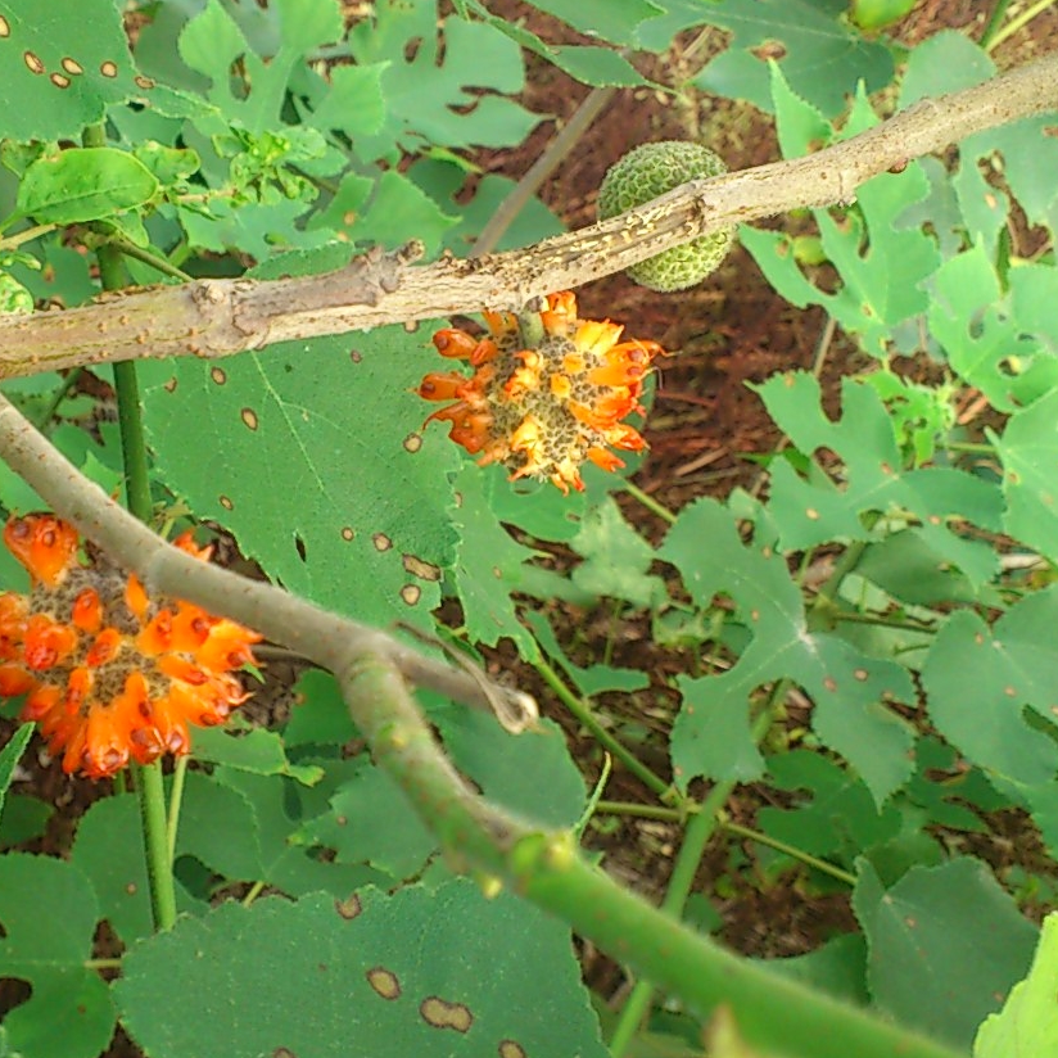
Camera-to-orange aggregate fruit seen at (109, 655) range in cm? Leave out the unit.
19.6

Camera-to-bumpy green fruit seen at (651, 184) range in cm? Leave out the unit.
20.9

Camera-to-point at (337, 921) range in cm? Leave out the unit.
16.6

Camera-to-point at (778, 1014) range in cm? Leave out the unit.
7.3

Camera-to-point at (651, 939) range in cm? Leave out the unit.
7.7

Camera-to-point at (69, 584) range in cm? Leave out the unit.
19.9

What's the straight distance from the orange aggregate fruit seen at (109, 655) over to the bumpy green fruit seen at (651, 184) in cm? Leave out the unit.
9.5

